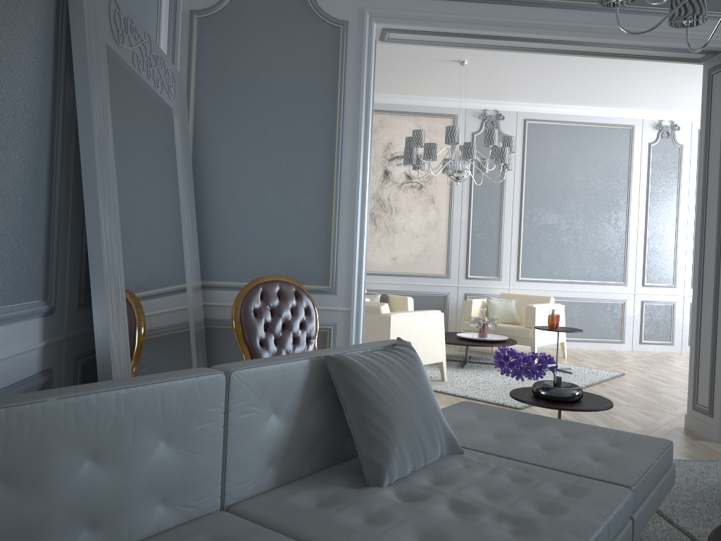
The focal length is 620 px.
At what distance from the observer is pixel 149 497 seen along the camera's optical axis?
1257 mm

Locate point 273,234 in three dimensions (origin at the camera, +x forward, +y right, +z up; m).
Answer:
(3.28, -0.46, 0.13)

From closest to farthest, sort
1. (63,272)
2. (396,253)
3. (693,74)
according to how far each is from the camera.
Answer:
(63,272) < (693,74) < (396,253)

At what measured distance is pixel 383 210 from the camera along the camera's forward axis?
22.9 feet

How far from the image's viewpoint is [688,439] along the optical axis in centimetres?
350

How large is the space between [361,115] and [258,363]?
6.80 feet

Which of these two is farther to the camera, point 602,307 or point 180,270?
point 602,307

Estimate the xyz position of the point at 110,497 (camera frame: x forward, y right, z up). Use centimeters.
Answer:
(118, -47, -45)

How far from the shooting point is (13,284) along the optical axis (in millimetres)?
1568

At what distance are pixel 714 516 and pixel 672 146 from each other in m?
5.77

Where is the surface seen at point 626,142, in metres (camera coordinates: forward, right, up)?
(7.15, 3.04, 1.34)

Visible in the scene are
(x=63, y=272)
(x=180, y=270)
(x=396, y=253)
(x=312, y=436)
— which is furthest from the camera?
(x=396, y=253)

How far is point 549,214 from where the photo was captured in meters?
7.09

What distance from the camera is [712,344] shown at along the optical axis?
11.6 feet

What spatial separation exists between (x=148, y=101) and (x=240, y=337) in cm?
110

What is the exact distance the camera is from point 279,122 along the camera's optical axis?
10.7 feet

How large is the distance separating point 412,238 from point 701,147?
3593mm

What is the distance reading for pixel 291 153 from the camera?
10.8 feet

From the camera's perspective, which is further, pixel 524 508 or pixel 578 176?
pixel 578 176

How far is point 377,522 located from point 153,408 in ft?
1.77

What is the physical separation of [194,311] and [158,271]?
60cm

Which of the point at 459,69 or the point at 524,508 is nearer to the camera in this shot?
the point at 524,508

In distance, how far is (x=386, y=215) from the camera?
697 centimetres
